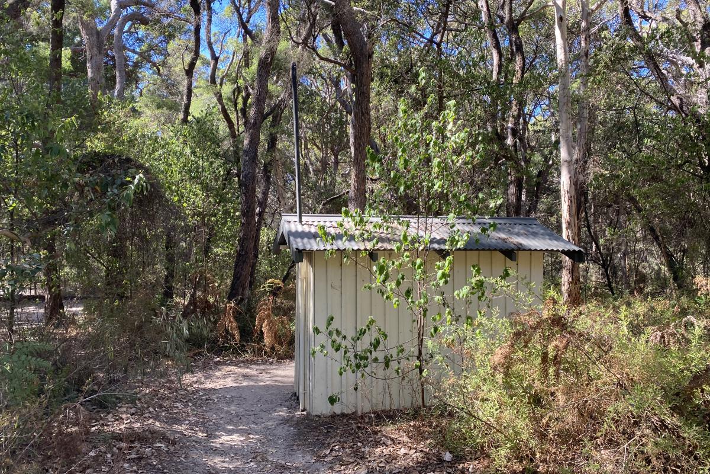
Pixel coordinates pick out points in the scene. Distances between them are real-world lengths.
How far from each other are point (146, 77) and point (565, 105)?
68.8 feet

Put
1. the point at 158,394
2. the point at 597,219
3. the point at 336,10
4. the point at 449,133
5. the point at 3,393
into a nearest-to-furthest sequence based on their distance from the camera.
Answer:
1. the point at 3,393
2. the point at 449,133
3. the point at 158,394
4. the point at 336,10
5. the point at 597,219

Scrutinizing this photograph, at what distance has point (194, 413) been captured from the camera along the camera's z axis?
280 inches

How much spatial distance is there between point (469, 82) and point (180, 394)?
28.8ft

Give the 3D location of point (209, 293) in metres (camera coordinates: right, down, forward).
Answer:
(-3.48, 1.35, 12.54)

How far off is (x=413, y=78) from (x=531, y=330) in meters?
9.55

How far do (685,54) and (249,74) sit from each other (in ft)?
36.5

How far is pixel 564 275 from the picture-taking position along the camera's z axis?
398 inches

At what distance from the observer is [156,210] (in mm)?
7645

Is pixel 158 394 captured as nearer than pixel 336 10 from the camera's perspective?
Yes

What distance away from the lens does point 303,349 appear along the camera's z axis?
702cm

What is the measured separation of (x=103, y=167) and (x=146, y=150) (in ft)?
19.5

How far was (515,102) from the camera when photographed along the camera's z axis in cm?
1182

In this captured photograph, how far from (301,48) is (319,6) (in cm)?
166

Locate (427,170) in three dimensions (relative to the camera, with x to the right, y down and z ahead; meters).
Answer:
(0.80, -0.74, 5.82)

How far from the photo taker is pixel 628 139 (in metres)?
14.7

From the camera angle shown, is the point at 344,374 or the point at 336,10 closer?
the point at 344,374

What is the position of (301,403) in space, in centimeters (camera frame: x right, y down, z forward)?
(-71, 220, 693)

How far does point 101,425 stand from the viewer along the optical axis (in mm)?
5691

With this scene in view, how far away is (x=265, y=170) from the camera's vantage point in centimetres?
1521

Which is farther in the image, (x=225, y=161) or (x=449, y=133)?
(x=225, y=161)

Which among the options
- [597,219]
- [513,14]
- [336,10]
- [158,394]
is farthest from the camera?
[597,219]

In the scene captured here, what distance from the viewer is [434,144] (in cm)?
549
